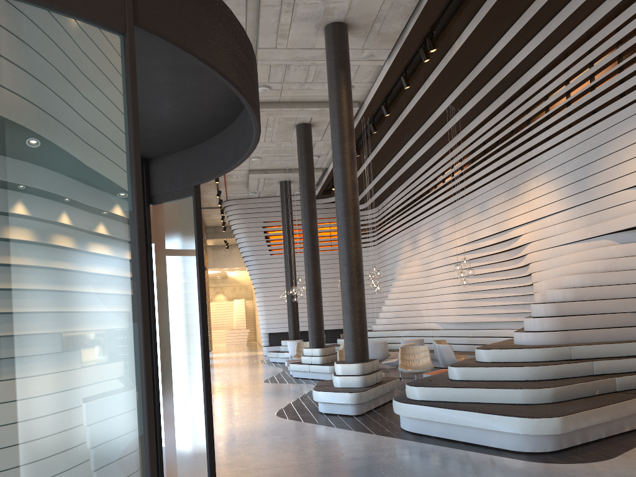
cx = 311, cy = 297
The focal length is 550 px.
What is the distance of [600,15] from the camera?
24.2 ft

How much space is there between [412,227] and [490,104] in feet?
18.2

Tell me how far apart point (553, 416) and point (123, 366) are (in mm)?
4642

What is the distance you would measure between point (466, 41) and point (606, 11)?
2.20 metres

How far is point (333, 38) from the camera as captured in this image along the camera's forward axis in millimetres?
8533

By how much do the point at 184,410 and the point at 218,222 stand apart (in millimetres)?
22538

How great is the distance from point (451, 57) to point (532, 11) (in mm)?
1753

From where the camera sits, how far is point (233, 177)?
59.0 ft

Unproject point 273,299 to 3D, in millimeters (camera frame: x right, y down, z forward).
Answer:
(-1489, 76, 21432)

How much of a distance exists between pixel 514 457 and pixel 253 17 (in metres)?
7.31

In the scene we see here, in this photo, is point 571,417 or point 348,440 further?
point 348,440

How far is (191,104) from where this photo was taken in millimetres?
3175

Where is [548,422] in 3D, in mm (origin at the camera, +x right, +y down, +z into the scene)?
(2227, 1176, 5156)

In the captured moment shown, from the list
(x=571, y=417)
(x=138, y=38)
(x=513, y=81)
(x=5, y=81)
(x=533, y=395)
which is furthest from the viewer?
(x=513, y=81)

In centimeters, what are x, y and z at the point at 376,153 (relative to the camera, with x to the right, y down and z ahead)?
(176, -393, 1495)

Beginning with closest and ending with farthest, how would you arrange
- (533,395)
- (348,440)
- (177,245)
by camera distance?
(177,245) < (533,395) < (348,440)

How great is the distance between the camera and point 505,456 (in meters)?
5.28

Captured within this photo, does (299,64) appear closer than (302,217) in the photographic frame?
Yes

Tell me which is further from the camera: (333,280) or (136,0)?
(333,280)

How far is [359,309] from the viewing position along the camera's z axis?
839 centimetres

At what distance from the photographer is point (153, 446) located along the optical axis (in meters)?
1.70

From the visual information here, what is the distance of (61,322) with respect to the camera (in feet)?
5.05

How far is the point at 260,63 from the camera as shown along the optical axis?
384 inches
